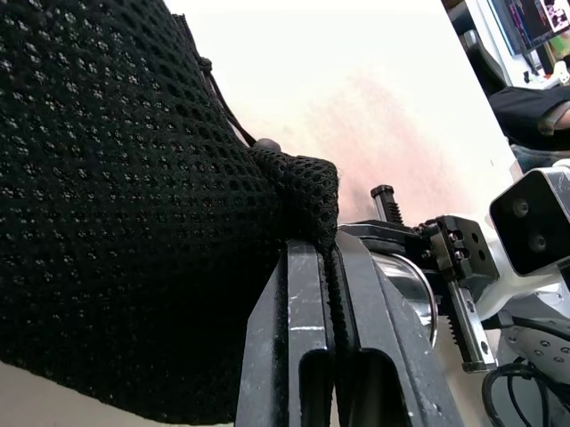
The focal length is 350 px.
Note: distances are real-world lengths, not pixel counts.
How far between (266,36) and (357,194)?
0.115 metres

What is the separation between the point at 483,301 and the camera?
0.186m

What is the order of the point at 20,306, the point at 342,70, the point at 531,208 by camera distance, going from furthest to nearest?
the point at 342,70 > the point at 531,208 > the point at 20,306

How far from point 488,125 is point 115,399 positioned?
0.567 metres

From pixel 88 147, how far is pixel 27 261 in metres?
0.026

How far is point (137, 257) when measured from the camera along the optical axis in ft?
0.261

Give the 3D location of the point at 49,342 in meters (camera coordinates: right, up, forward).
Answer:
(-0.051, -0.028, 0.075)

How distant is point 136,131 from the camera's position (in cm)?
7.7

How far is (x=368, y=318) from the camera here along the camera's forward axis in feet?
0.208

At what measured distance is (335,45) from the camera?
10.69 inches

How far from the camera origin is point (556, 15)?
1.124 m

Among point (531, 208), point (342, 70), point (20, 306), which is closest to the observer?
point (20, 306)

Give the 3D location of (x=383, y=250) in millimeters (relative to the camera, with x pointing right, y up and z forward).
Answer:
(46, -17, 168)

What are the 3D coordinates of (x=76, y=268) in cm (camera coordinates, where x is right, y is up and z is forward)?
(-4.4, -1.1, 7.4)

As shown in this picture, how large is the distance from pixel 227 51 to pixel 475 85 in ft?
1.530

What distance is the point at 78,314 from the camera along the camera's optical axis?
0.076 m

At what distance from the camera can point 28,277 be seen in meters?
0.069

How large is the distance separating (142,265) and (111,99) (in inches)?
1.47

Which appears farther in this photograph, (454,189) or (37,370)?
(454,189)

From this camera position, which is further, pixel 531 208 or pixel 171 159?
pixel 531 208

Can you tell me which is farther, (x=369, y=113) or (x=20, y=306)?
(x=369, y=113)

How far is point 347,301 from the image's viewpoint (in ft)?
0.221

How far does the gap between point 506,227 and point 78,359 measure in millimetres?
172
